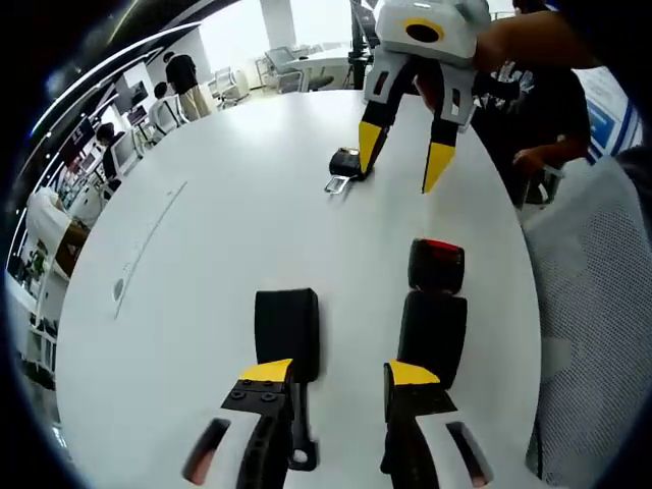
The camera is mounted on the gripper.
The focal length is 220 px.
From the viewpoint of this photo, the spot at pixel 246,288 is 20.2 centimetres away.
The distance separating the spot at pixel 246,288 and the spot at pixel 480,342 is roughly 23.0 centimetres.
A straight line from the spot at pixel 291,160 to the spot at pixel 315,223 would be 14.0 centimetres long.
